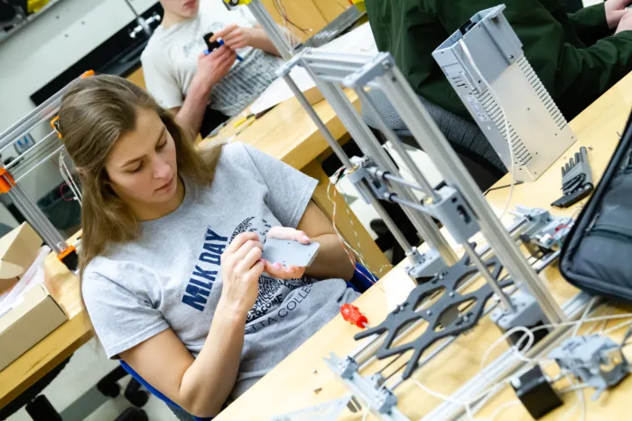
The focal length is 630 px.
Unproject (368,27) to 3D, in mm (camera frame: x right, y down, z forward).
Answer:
(184, -636, 2193)

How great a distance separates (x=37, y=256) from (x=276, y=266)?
135 centimetres

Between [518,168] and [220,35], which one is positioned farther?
[220,35]

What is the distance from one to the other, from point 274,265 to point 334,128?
0.77 metres

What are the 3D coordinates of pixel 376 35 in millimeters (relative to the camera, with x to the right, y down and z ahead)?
(154, -448, 1617)

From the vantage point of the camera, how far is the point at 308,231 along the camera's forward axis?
60.0 inches

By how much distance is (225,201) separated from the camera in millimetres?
1444

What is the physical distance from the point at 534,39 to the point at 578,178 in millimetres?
370

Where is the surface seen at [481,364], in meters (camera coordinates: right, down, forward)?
(0.23, 0.21, 0.87)

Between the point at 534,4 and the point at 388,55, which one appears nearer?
the point at 388,55

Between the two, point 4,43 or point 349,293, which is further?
point 4,43

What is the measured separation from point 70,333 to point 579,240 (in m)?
1.47

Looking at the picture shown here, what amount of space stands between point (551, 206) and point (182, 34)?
2.12 meters

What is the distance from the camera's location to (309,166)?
1.99 meters

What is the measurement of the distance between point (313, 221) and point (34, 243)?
1.20m

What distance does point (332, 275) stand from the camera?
1472 millimetres

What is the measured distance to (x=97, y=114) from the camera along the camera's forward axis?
129cm

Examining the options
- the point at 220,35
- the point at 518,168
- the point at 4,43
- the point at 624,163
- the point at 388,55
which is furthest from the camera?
the point at 4,43

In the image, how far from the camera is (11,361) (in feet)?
5.90

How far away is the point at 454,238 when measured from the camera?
2.41 feet

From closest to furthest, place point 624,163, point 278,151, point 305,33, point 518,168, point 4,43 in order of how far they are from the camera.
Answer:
point 624,163, point 518,168, point 278,151, point 305,33, point 4,43

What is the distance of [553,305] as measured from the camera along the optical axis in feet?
2.60

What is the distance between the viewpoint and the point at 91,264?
4.37 ft
